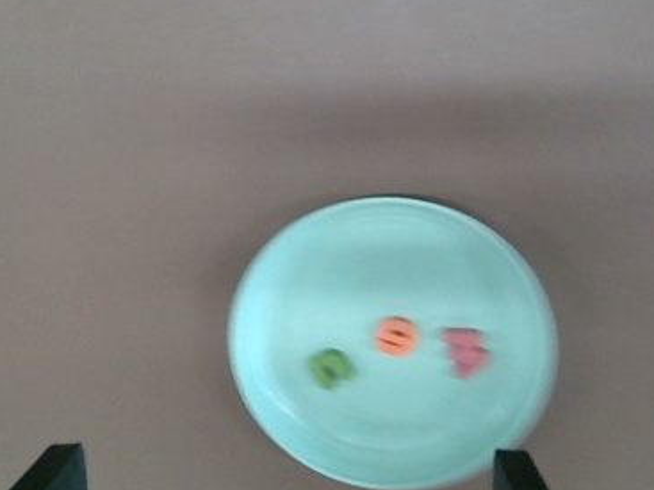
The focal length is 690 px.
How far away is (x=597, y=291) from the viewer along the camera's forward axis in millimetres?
426

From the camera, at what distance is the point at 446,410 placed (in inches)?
17.93

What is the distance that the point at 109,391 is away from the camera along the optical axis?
0.49 meters

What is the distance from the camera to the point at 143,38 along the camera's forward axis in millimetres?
417

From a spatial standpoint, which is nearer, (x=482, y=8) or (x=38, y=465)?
(x=38, y=465)

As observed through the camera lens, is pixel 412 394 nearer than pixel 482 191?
No

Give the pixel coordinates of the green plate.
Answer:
[357,264]

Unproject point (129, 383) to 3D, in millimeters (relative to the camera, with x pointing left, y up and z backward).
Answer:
(138, -97, -491)

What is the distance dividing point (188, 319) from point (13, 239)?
5.14 inches

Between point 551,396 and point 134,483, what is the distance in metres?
0.30

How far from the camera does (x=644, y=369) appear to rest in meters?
0.44

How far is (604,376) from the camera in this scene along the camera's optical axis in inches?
17.42

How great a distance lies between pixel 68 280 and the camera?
0.47 m

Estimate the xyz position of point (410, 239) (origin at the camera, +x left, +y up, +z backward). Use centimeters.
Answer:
(-5.2, 0.4, -42.7)

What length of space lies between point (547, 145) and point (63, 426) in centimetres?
38.9

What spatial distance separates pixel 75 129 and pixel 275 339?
0.19 meters

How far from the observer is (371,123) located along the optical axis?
41.4cm

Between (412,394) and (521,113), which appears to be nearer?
(521,113)
